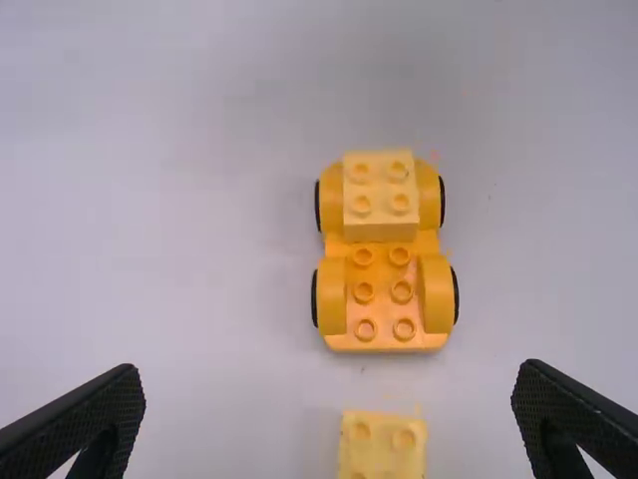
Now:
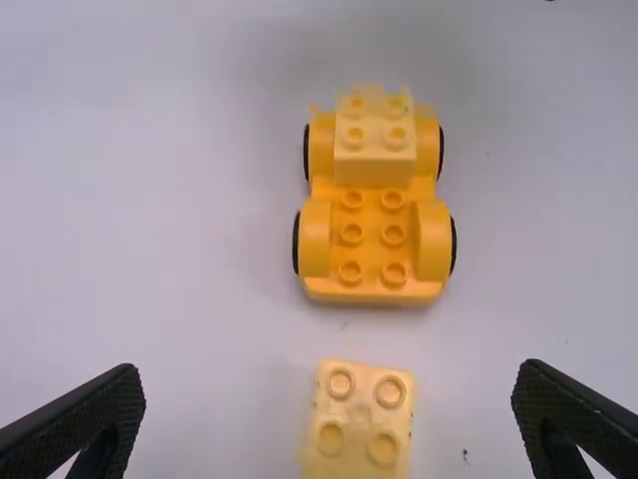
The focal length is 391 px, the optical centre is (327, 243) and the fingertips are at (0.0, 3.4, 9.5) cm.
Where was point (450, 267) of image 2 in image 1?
[454, 318]
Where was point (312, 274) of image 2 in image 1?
[331, 332]
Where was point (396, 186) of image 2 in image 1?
[402, 241]
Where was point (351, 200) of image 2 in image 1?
[362, 256]
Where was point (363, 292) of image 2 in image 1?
[378, 346]
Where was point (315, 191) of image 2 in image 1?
[328, 248]
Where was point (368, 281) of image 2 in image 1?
[381, 336]
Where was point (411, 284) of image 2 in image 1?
[420, 336]
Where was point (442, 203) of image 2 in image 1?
[444, 259]
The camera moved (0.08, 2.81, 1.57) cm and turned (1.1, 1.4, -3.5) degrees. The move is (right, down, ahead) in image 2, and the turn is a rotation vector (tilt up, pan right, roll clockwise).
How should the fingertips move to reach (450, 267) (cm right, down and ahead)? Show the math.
Match in image 1: (454, 318)
Lens distortion: small
With the camera's turn undone = (454, 318) rotated by (-1.1, -1.4, 3.5) degrees = (439, 333)
Shift in y = 333 - 267 = 66 px
Pixels from centre = 333 - 243 = 90 px
Depth = (focal length * move down - pixels from centre * move ahead) / shift = (391 * 2.81 - 90 * 1.57) / 66 = (1098.71 - 141.3) / 66 = 957.41 / 66 = 14.5 cm
Right of the camera = (x - centre x) * depth / focal length = (450 - 327) * 14.5 / 391 = 4.6 cm
Down from the camera = (y - centre y) * depth / focal length = (267 - 243) * 14.5 / 391 = 0.9 cm
From the fingertips = (right, down, depth) - fingertips = (4.6, 0.9, 14.5) - (0.0, 3.4, 9.5) = (4.6, -2.5, 5.0) cm
If I closed now, would that point be between the fingertips? no
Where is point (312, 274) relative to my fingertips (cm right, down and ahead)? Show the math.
Match in image 1: (331, 332)
Lens distortion: small
With the camera's turn undone = (331, 332) rotated by (-1.1, -1.4, 3.5) degrees = (316, 340)
Shift in y = 340 - 274 = 66 px
Pixels from centre = 340 - 243 = 97 px
Depth = (focal length * move down - pixels from centre * move ahead) / shift = (391 * 2.81 - 97 * 1.57) / 66 = (1098.71 - 152.29) / 66 = 946.42 / 66 = 14.3 cm
Right of the camera = (x - centre x) * depth / focal length = (312 - 327) * 14.3 / 391 = -0.5 cm
Down from the camera = (y - centre y) * depth / focal length = (274 - 243) * 14.3 / 391 = 1.1 cm
From the fingertips = (right, down, depth) - fingertips = (-0.5, 1.1, 14.3) - (0.0, 3.4, 9.5) = (-0.5, -2.3, 4.8) cm
If I closed now, would that point be between the fingertips? no
